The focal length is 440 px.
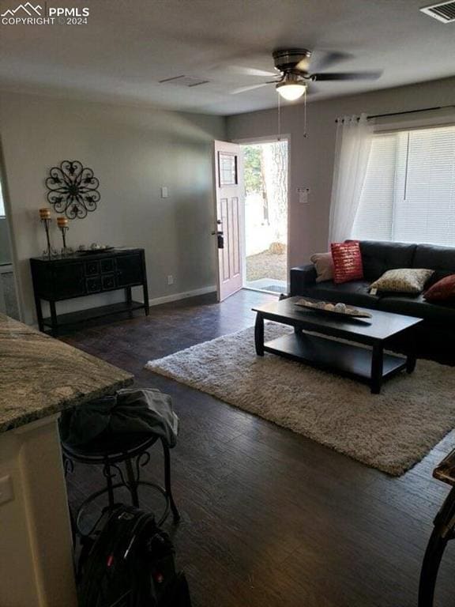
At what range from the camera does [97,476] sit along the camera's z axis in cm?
234

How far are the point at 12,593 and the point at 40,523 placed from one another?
21 cm

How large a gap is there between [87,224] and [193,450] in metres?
3.33

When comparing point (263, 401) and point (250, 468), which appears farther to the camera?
point (263, 401)

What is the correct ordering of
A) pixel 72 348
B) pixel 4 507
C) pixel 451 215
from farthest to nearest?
pixel 451 215 > pixel 72 348 > pixel 4 507

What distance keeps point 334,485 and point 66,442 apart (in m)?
1.35

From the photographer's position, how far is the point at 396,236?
4.94 metres

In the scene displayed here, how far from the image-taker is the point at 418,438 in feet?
8.35

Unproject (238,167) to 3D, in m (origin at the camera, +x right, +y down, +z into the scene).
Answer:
(0.16, -1.87, 6.03)

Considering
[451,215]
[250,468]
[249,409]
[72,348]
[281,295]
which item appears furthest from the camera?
[281,295]

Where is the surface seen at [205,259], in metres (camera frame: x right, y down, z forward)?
(-0.32, -0.64, 6.43)

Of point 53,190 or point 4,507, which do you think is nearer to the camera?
point 4,507

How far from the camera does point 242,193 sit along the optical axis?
6.28 meters

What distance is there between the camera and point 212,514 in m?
2.04

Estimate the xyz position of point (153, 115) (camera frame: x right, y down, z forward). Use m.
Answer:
(-0.91, -2.30, 5.39)

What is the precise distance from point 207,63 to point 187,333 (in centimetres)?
248

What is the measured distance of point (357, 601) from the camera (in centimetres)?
158

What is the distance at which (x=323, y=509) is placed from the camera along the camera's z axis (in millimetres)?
2057

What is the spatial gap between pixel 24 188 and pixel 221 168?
2.39 m

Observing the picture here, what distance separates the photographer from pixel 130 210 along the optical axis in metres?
5.39

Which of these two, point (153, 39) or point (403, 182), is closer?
point (153, 39)

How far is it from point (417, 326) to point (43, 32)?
3.30 metres

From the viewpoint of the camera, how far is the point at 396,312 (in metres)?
3.87
